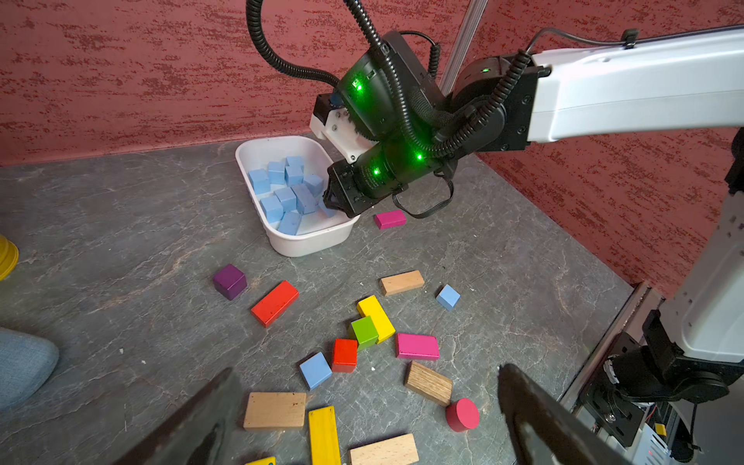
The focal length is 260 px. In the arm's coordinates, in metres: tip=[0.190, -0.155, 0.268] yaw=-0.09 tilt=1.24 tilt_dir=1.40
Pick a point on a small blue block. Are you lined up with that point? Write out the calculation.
Small blue block: at (316, 370)
Going straight down, the gripper lands at: (314, 453)
Gap right in the picture: about -0.009 m
Gap up in the picture: about 0.076 m
Picture right, in the arm's axes = (cos(yaw), sin(yaw)) = (cos(-0.09), sin(-0.09)) = (0.996, -0.090)
Picture up, in the arm's axes = (-sin(yaw), cos(yaw)) = (0.090, 0.996)
Move = gap right * picture right + gap up * picture up = -0.009 * (0.996, -0.090) + 0.076 * (0.090, 0.996) = (-0.002, 0.077) m
Target = tip + move = (0.190, -0.155) + (-0.002, 0.077) = (0.188, -0.078) m
Distance to move = sqrt((-0.002)^2 + 0.077^2) = 0.077 m
Lined up (within 0.02 m)? 0.077 >= 0.02, so no
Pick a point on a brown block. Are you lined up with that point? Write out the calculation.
Brown block: at (427, 383)
Going straight down, the gripper lands at: (314, 453)
Gap right in the picture: about 0.136 m
Gap up in the picture: about 0.071 m
Picture right, in the arm's axes = (cos(yaw), sin(yaw)) = (cos(-0.09), sin(-0.09)) = (0.996, -0.090)
Picture up, in the arm's axes = (-sin(yaw), cos(yaw)) = (0.090, 0.996)
Move = gap right * picture right + gap up * picture up = 0.136 * (0.996, -0.090) + 0.071 * (0.090, 0.996) = (0.142, 0.058) m
Target = tip + move = (0.190, -0.155) + (0.142, 0.058) = (0.332, -0.097) m
Distance to move = sqrt(0.142^2 + 0.058^2) = 0.153 m
Lined up (within 0.02 m)? 0.153 >= 0.02, so no
